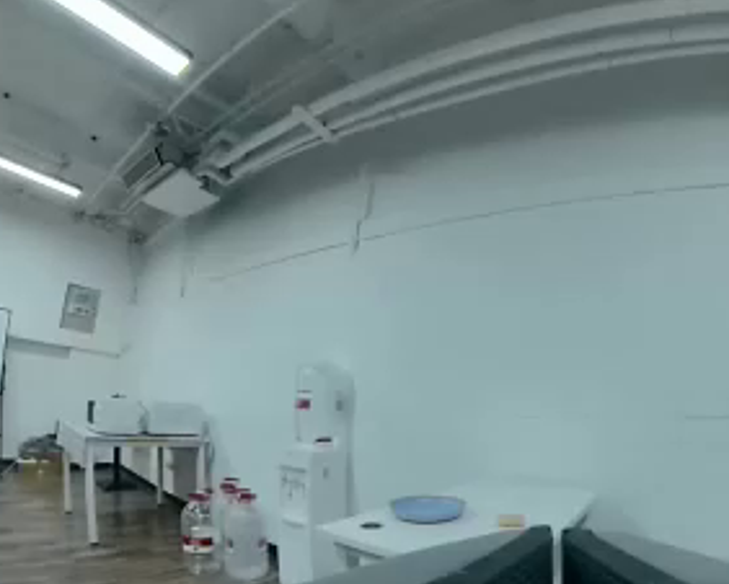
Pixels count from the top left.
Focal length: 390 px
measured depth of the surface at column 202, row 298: 4.13 m
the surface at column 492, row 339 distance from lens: 1.80 m
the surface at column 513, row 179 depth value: 1.99 m
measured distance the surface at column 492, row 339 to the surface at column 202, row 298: 3.20 m
